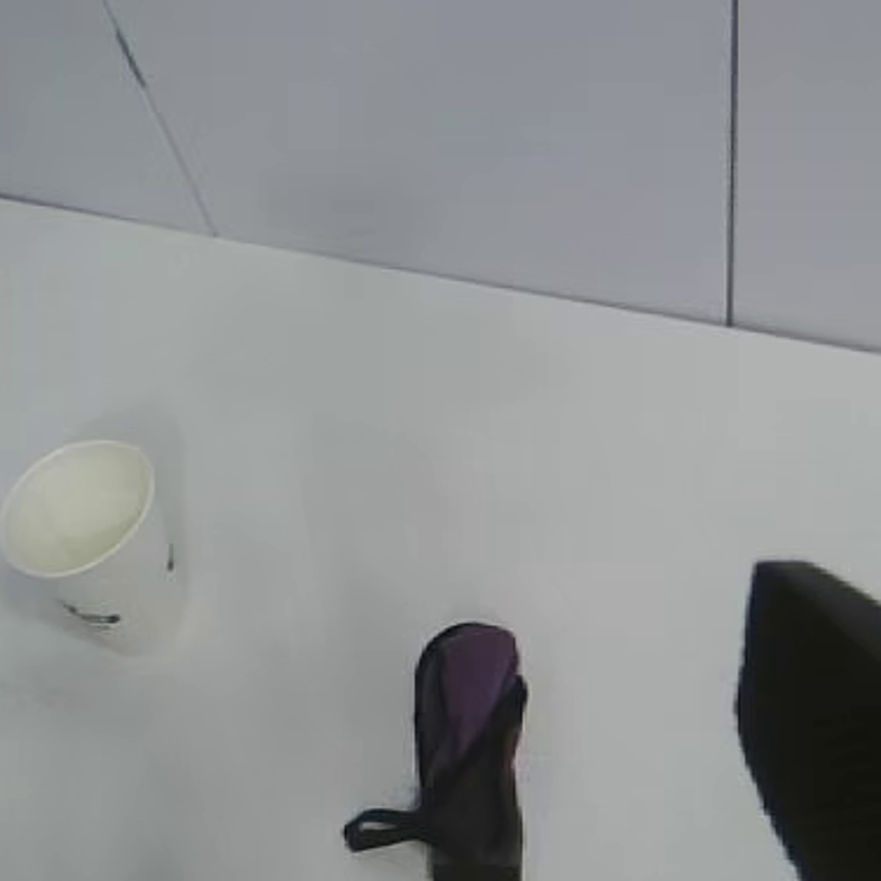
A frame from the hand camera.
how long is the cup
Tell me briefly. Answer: Somewhere around 117 mm.
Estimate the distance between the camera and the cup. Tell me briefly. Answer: Its depth is about 663 mm.
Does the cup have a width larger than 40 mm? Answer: Yes
